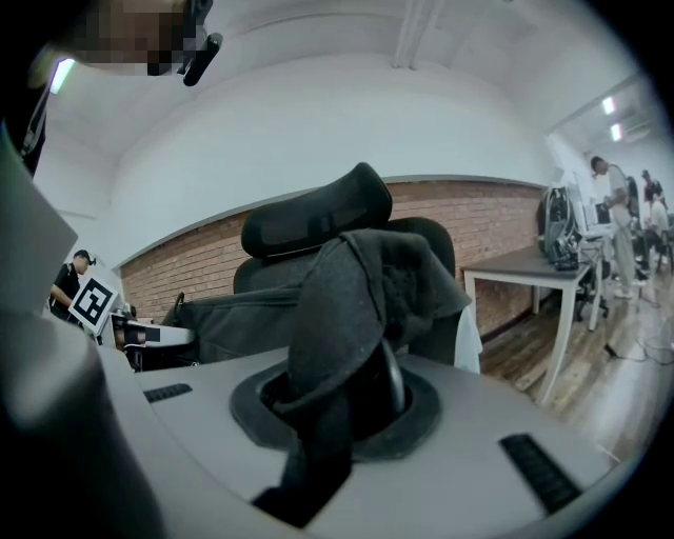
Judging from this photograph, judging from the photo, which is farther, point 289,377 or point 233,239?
point 233,239

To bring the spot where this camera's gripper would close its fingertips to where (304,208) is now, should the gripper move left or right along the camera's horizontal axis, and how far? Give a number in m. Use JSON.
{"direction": "left", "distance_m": 0.069}

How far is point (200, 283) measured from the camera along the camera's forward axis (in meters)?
1.007

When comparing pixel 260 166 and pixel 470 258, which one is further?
pixel 470 258

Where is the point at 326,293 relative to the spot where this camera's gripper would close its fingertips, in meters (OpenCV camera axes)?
(0.001, -0.040, -0.028)

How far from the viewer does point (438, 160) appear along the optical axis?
0.865 m

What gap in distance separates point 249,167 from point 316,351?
119.2cm

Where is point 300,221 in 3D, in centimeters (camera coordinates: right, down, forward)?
(-8.4, -9.9, 33.8)

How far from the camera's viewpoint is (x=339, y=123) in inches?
33.63

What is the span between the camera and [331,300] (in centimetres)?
7.7

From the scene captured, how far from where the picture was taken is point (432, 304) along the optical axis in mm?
98

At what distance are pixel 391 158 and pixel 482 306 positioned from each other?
1351 mm

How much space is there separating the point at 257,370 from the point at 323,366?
0.112 feet

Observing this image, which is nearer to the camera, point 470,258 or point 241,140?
point 241,140

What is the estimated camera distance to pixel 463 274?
39.74 inches

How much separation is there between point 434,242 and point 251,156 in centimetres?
119.0

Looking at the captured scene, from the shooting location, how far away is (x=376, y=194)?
0.835 feet

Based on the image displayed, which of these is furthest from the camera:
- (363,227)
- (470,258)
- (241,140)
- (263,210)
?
(470,258)

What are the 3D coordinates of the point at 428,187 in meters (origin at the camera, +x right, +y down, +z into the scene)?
(0.646, -0.571, 0.997)

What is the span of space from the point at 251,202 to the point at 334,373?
1.064 meters

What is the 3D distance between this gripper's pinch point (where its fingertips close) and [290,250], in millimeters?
281

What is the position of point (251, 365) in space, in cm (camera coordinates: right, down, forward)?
(-4.6, 5.2, 6.9)

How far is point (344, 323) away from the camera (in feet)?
0.238

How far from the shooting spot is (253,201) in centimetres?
86.8

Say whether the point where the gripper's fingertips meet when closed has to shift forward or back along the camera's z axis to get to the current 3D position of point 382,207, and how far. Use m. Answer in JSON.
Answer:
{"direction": "forward", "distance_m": 0.150}

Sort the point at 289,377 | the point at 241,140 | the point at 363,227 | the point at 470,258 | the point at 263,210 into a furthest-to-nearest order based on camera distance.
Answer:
the point at 470,258
the point at 241,140
the point at 263,210
the point at 363,227
the point at 289,377

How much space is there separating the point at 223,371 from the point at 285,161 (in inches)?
43.44
